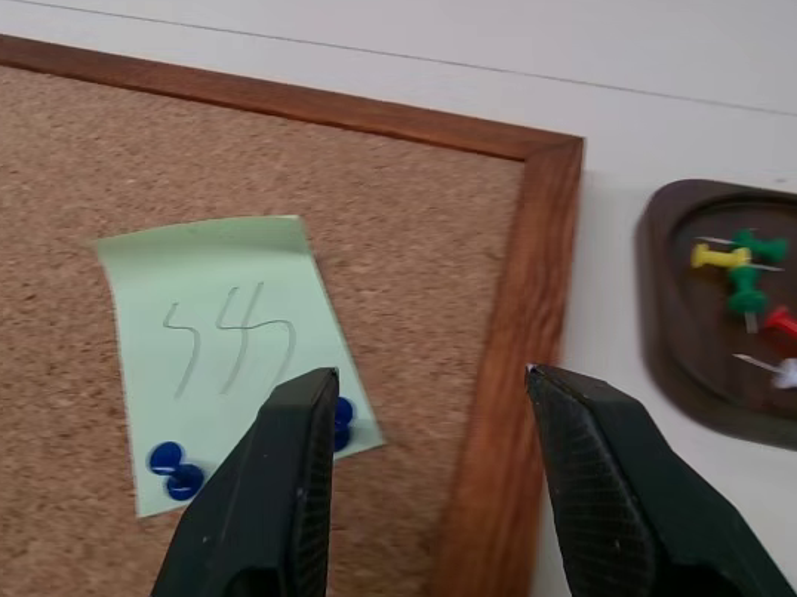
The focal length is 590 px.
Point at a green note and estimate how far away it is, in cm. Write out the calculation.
Pixel: (230, 348)
Endpoints: (123, 379), (334, 314)
Span in the image = sqrt((334 - 123)^2 + (379 - 314)^2) = 221 px
Physical span: about 5.1 cm
Depth = focal length * physical span / span in the image = 590 * 5.1 / 221 = 13.6 cm
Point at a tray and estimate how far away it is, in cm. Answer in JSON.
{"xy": [760, 334], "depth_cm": 14.7}
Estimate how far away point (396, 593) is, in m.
0.107
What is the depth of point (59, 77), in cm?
21.4
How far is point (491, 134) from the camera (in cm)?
19.5
